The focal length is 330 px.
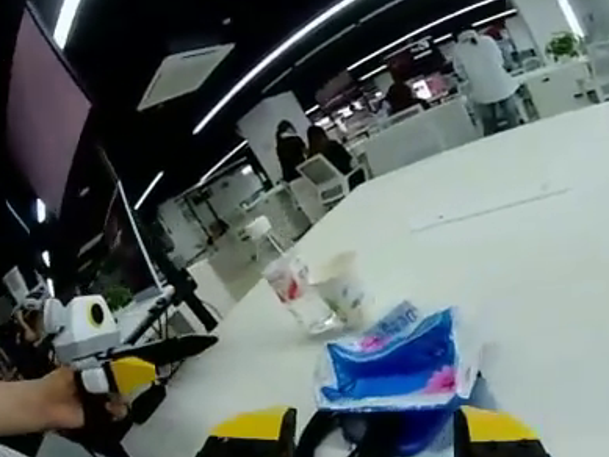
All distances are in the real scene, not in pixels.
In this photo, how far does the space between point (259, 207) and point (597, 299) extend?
4.643 meters

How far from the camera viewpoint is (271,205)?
4.572 meters

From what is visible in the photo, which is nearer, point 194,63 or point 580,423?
point 580,423

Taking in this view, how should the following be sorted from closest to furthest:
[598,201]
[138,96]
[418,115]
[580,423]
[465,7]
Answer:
[580,423]
[598,201]
[418,115]
[138,96]
[465,7]

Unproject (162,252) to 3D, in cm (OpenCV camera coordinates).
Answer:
(-36.3, 5.1, 77.9)

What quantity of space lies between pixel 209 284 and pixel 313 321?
6.336 ft

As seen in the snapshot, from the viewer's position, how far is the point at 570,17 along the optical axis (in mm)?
2974

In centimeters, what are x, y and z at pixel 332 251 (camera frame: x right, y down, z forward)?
(6.4, 5.1, 74.2)

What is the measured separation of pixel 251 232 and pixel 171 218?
5.387 meters

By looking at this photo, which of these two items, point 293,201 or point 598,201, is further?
point 293,201

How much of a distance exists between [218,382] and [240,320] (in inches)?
8.49

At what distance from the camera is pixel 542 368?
186 millimetres

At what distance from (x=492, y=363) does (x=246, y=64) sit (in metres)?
4.891

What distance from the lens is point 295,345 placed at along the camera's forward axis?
0.456m

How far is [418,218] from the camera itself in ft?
2.042

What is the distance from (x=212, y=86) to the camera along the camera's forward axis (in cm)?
441.5

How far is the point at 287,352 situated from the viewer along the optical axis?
0.451m

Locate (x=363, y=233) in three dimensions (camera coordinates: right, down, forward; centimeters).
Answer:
(13.3, 1.2, 72.8)

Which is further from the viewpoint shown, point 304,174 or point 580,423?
point 304,174

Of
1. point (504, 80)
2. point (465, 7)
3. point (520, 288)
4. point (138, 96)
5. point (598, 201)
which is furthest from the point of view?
point (465, 7)

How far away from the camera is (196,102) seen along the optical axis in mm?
4628

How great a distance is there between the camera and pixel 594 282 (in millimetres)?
216

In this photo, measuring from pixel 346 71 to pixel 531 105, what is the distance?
2030 millimetres
